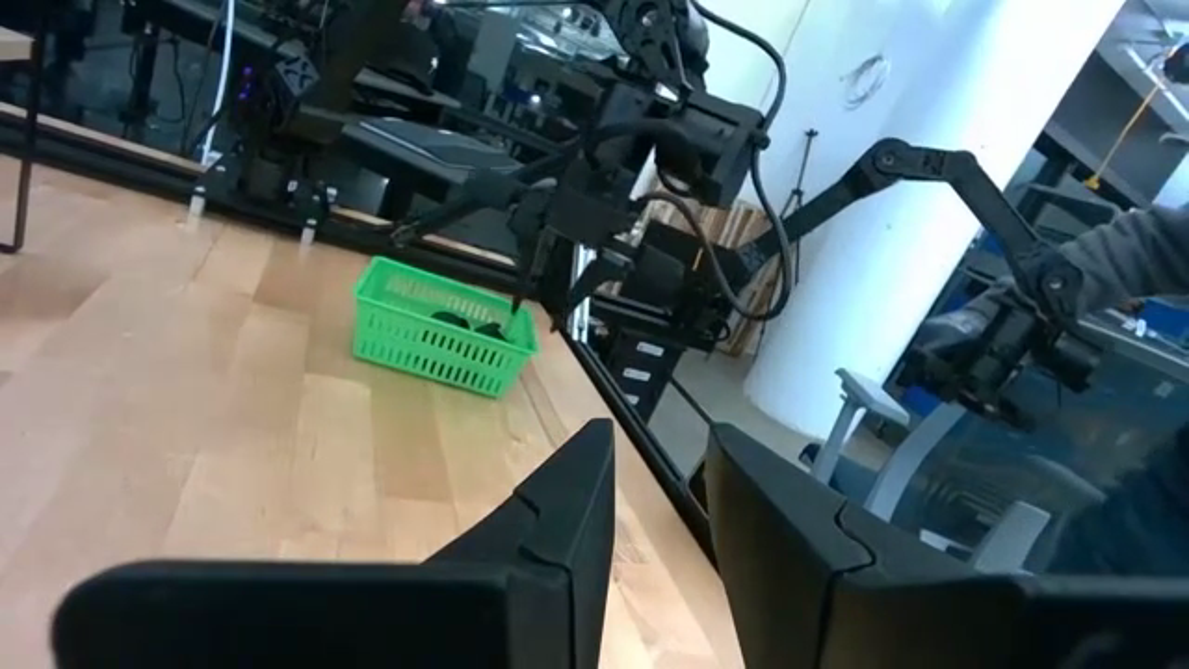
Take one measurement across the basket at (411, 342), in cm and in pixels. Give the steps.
Actual size ≈ 14.4 cm
Edge pixels: (358, 303), (527, 358)
Size in the image = √((527 − 358)² + (358 − 303)²) = 178 px
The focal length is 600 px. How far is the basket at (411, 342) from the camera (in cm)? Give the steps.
Distance = focal length × actual size / size in the image = 600 × 14.4 / 178 = 48.5 cm
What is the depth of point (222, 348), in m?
0.426
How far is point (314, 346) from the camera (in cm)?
48.1
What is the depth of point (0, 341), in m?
0.344
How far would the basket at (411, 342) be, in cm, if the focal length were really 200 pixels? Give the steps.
Distance = focal length × actual size / size in the image = 200 × 14.4 / 178 = 16.2 cm
